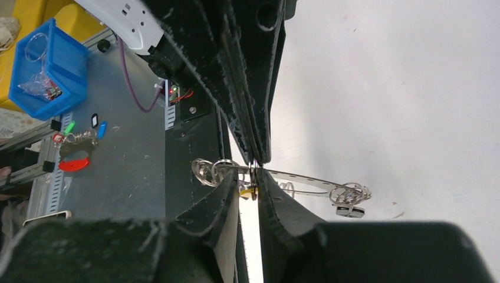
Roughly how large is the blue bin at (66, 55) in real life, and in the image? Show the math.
Physical size ≈ 24.6 cm
Opposite edges: (19, 106), (77, 41)
Size in the image = √((77 − 19)² + (106 − 41)²) = 87 px
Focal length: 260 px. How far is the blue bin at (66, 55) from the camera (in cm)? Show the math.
Distance = focal length × physical size / size in the image = 260 × 24.6 / 87 = 73.5 cm
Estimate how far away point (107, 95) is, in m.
0.693
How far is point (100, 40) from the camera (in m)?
0.763
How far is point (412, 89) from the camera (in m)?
0.385
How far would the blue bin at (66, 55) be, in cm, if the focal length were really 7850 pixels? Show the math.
Distance = focal length × physical size / size in the image = 7850 × 24.6 / 87 = 2219.7 cm
